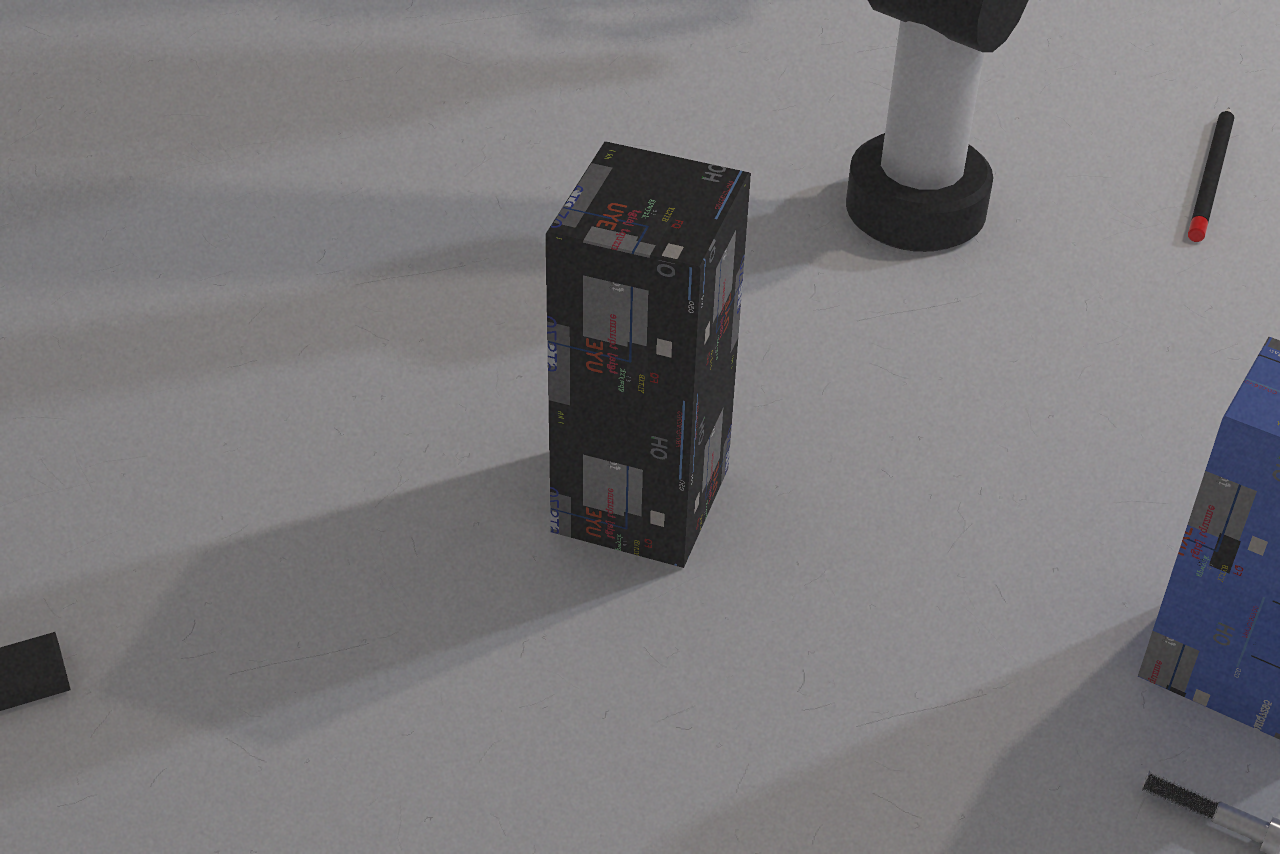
Q: which one is more distant the bolt at pixel (1219, 813) or the pen at pixel (1211, 177)
A: pen
Q: What's the z-distance of the box at pixel (643, 348) from the camera? Give it in meters. Roughly is fine. Leave out the unit.
A: 0.80
Q: depth of the spot at pixel (663, 296)
Give it in meters. Roughly is fine. Leave out the unit.
A: 0.77
Q: Need the closer of the spot at pixel (880, 215) and the spot at pixel (1265, 842) to the camera.
A: spot at pixel (1265, 842)
Q: From where this photo was taken, how far away is the spot at pixel (534, 357)? Give it in meters. Roughly is fine. Leave out the unit.
A: 1.00
Q: In this picture, how far from the camera is the spot at pixel (994, 59)? Give it in meters. Roughly is fine. Leave out the unit.
A: 1.23
Q: How far is the box at pixel (643, 348) located from the pen at pixel (1211, 177)? Give it in meters. Roughly is fine. Leave out the unit.
A: 0.49
